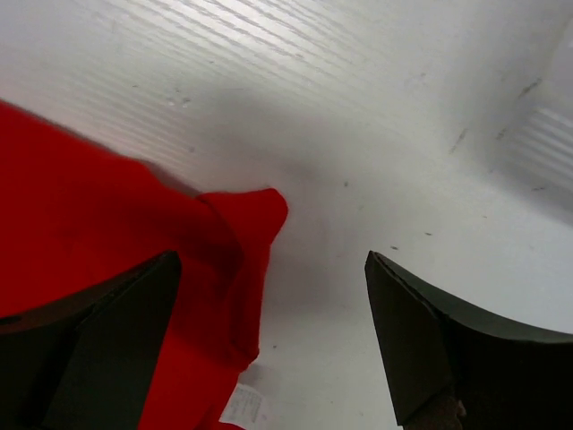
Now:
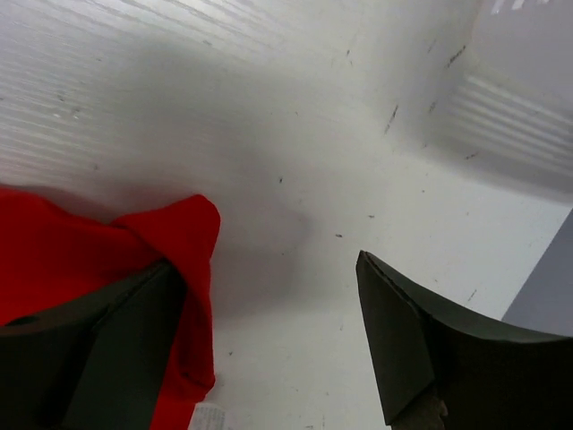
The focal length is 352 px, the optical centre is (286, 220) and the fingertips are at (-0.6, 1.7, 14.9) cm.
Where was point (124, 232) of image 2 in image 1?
[206, 207]
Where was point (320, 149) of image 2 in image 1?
[386, 160]
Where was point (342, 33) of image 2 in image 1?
[419, 57]
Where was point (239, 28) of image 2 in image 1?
[328, 45]
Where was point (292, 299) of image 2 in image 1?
[339, 305]
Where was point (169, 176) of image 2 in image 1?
[250, 166]
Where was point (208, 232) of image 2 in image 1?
[275, 221]
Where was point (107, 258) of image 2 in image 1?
[189, 225]
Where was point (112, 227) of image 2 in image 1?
[197, 201]
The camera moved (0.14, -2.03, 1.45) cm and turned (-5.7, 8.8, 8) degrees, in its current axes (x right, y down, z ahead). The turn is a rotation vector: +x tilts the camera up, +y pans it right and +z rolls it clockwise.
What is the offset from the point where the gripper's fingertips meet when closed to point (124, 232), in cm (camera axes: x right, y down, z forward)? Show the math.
Same point in image 1: (206, 207)
Lens distortion: small
Without the rotation = (206, 207) rotated by (5.7, -8.8, -8) degrees = (142, 186)
Shift in y = 186 − 232 = -46 px
Pixels from centre = 186 − 220 = -34 px
Depth = (focal length × move down − pixels from centre × move ahead) ÷ shift = (352 × (-2.03) − (-34) × 1.45) ÷ (-46) = (-714.56 − (-49.3)) ÷ (-46) = -665.26 ÷ (-46) = 14.5 cm
Right of the camera = (x − centre x) × depth ÷ focal length = (124 − 286) × 14.5 ÷ 352 = -6.7 cm
Down from the camera = (y − centre y) × depth ÷ focal length = (232 − 220) × 14.5 ÷ 352 = 0.5 cm
From the fingertips = (right, down, depth) − fingertips = (-6.7, 0.5, 14.5) − (-0.6, 1.7, 14.9) = (-6.1, -1.2, -0.4) cm
Is that point where the fingertips would close? no
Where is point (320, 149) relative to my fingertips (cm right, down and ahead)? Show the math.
Same point in image 1: (386, 160)
Lens distortion: small
Without the rotation = (386, 160) rotated by (5.7, -8.8, -8) degrees = (320, 116)
Shift in y = 116 − 149 = -33 px
Pixels from centre = 116 − 220 = -104 px
Depth = (focal length × move down − pixels from centre × move ahead) ÷ shift = (352 × (-2.03) − (-104) × 1.45) ÷ (-33) = (-714.56 − (-150.8)) ÷ (-33) = -563.76 ÷ (-33) = 17.1 cm
Right of the camera = (x − centre x) × depth ÷ focal length = (320 − 286) × 17.1 ÷ 352 = 1.7 cm
Down from the camera = (y − centre y) × depth ÷ focal length = (149 − 220) × 17.1 ÷ 352 = -3.4 cm
From the fingertips = (right, down, depth) − fingertips = (1.7, -3.4, 17.1) − (-0.6, 1.7, 14.9) = (2.3, -5.1, 2.2) cm
Is that point where the fingertips would close? no
